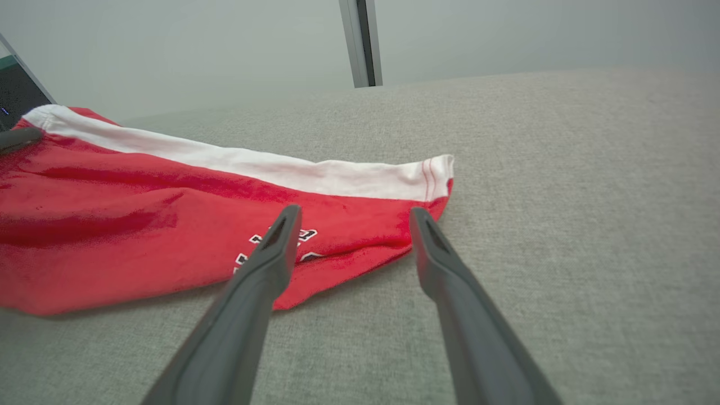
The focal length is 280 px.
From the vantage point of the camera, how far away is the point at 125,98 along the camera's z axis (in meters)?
0.803

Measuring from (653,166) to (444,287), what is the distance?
0.205 m

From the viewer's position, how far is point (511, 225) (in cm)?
15.8

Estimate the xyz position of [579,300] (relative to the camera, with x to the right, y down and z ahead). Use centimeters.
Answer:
(10.2, 4.6, 12.3)

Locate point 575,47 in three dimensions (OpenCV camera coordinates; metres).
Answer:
(0.445, -0.313, 0.543)

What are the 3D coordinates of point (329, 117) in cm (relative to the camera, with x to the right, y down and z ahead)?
(-3.2, -9.2, 30.7)

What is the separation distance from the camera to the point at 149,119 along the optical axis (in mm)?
450

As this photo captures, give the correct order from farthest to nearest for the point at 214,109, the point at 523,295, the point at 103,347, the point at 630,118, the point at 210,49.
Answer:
the point at 210,49 → the point at 214,109 → the point at 630,118 → the point at 103,347 → the point at 523,295

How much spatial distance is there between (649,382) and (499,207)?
0.100 meters

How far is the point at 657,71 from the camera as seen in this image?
288 mm

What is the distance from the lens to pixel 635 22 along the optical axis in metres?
0.494

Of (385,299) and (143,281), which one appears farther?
(143,281)

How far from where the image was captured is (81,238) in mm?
178

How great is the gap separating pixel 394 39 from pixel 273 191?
1.825 ft

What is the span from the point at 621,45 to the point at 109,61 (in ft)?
4.050

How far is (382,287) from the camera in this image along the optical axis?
145mm

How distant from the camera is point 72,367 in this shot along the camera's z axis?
145 millimetres

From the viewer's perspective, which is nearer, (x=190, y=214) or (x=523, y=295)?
(x=523, y=295)

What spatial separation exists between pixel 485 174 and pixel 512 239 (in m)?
0.058

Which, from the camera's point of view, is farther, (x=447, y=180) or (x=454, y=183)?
(x=454, y=183)

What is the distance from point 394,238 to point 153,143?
0.629 feet

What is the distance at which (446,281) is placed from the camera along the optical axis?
0.246ft

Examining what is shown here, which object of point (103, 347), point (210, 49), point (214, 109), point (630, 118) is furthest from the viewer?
point (210, 49)
